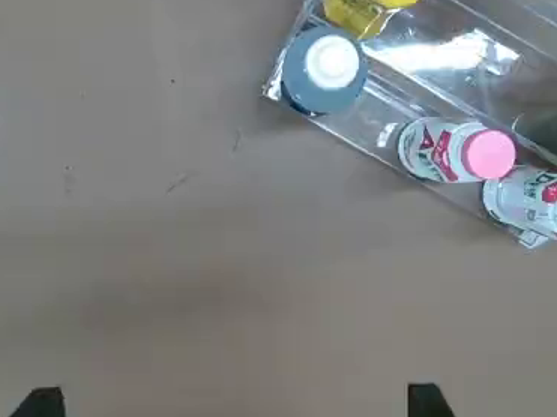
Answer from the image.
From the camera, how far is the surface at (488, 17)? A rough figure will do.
Depth: 57 cm.
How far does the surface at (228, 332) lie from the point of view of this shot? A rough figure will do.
Looks like 68 cm.
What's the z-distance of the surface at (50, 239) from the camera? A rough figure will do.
Depth: 66 cm.
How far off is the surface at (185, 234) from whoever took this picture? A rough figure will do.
Maybe 66 cm.
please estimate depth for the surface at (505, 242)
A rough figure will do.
It's about 67 cm away.
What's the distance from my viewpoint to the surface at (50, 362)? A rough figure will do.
Maybe 68 cm.
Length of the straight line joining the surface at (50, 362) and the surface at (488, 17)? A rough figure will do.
Somewhere around 61 cm.
